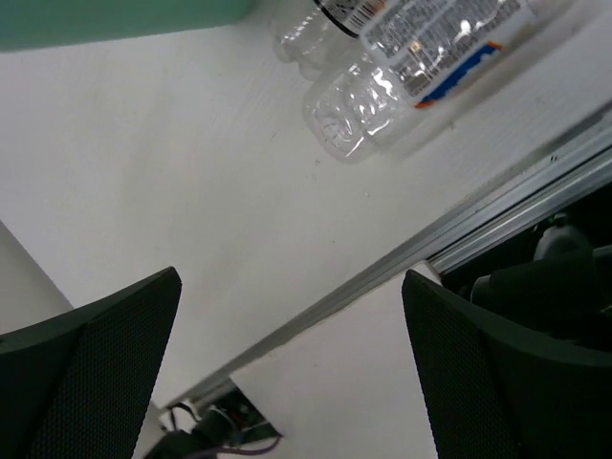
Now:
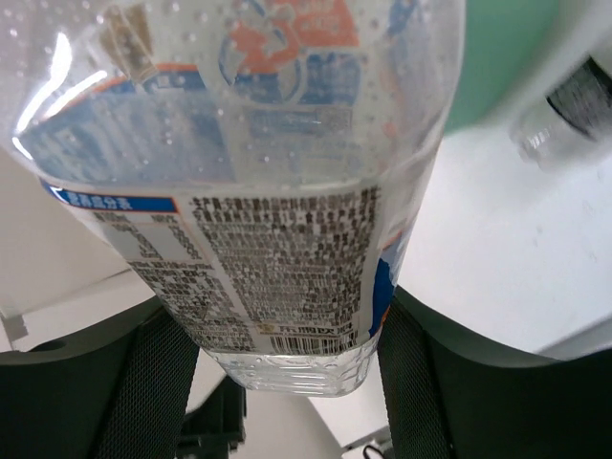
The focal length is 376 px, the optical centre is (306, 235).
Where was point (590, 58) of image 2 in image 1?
out of view
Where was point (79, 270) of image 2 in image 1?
out of view
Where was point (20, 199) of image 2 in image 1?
out of view
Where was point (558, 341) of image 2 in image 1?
[338, 285]
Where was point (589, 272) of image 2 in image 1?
[362, 207]
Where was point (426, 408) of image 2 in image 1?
on the gripper
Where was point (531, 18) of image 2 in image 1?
out of view
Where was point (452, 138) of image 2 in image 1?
[221, 35]
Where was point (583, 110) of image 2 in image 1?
out of view
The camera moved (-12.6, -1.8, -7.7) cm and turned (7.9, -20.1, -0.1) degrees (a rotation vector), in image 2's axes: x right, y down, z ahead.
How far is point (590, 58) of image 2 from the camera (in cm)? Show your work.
Same point in image 1: out of view, so can't triangulate
Depth by eye ≈ 28.4 cm
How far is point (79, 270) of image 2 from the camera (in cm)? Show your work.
Same point in image 1: out of view, so can't triangulate
Depth by eye ≈ 95.1 cm
